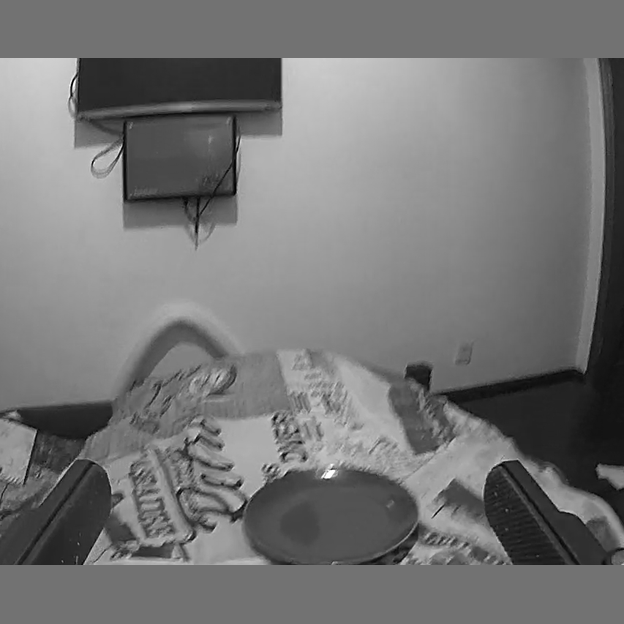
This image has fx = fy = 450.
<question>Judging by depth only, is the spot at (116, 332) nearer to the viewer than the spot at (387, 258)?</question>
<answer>Yes</answer>
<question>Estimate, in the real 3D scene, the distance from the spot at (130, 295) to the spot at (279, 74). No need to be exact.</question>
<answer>~1.0 meters</answer>
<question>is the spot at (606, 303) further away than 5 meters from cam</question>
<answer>No</answer>
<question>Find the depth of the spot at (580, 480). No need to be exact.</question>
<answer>~1.4 meters</answer>
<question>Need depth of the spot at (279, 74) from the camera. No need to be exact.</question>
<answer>~1.4 meters</answer>
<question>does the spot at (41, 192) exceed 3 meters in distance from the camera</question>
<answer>No</answer>
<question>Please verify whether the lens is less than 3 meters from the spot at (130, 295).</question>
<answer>Yes</answer>
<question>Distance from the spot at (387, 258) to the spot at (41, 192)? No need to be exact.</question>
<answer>~1.4 meters</answer>
